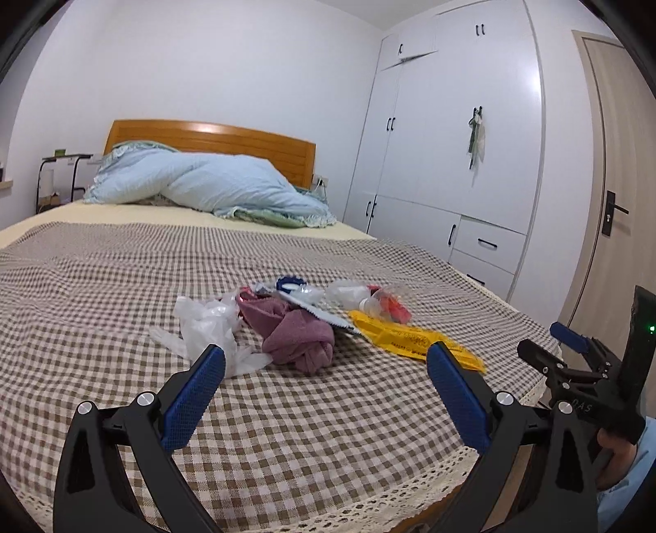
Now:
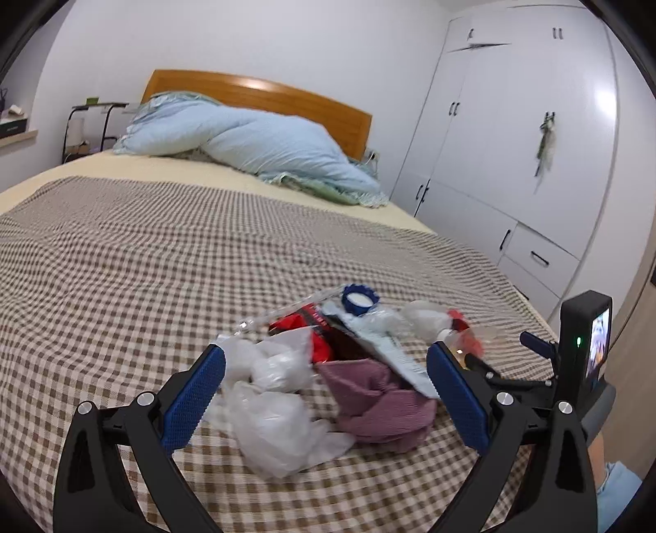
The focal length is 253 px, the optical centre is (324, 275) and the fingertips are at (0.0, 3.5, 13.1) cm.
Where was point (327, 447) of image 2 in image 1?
[251, 362]
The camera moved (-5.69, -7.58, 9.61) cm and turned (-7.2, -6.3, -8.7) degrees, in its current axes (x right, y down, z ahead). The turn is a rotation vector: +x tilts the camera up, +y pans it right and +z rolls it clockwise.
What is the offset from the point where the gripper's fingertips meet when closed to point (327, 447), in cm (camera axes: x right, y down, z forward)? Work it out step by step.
Same point in image 1: (251, 362)
Lens distortion: too large to triangulate
Depth by eye ≈ 15.5 cm
Right of the camera ≈ 0.2 cm
Down from the camera ≈ 12.6 cm
From the fingertips = (right, down, depth) − fingertips = (0.2, 12.6, 15.5) − (0.0, 3.5, 13.1) = (0.2, 9.1, 2.4) cm
If I closed now, would that point be between the fingertips? no
